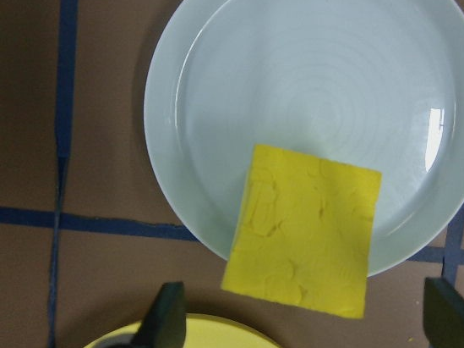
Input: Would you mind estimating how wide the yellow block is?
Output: 5.6cm
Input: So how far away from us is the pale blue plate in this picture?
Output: Maybe 22.4cm.
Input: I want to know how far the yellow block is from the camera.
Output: The yellow block sits about 16.6cm away.
